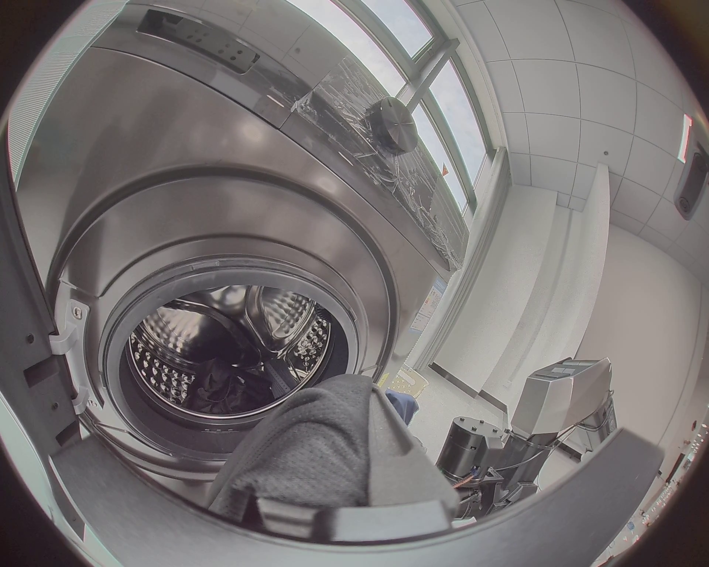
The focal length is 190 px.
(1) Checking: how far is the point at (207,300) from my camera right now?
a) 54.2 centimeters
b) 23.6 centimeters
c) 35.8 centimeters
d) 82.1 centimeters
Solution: c)
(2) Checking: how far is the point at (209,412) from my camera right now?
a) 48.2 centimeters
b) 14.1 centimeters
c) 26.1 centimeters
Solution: c)
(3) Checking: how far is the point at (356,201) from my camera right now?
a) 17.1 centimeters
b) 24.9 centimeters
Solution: a)
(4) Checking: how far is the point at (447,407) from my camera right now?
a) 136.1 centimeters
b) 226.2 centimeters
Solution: a)
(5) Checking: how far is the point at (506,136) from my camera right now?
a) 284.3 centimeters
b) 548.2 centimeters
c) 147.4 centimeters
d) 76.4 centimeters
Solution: c)
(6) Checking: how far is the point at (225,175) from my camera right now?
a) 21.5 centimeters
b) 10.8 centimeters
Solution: b)
